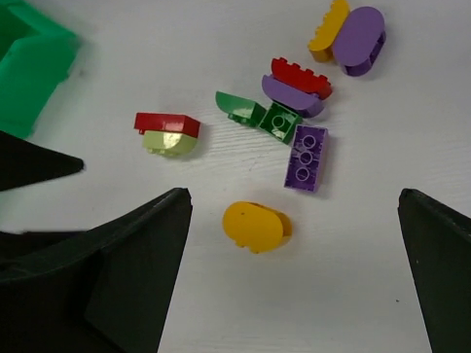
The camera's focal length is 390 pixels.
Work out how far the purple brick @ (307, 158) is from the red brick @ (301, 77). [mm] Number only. 80
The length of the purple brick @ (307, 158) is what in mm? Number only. 63
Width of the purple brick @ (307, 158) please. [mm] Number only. 30
